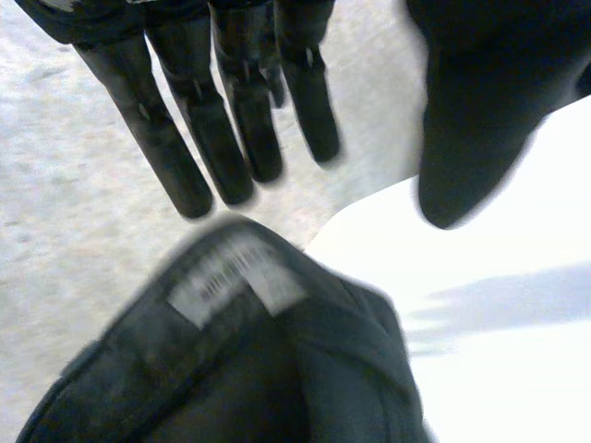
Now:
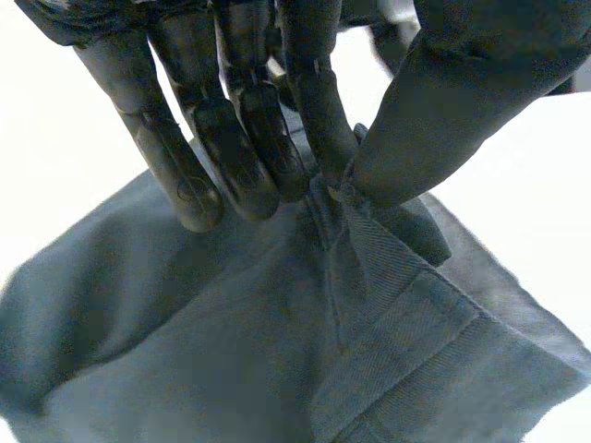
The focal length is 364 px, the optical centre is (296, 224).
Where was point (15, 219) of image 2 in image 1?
out of view
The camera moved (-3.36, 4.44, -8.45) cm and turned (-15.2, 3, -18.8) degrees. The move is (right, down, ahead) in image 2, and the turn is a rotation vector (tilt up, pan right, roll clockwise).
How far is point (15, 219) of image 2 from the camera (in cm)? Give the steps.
Same point in image 1: out of view, so can't triangulate
Estimated depth ≈ 55.8 cm
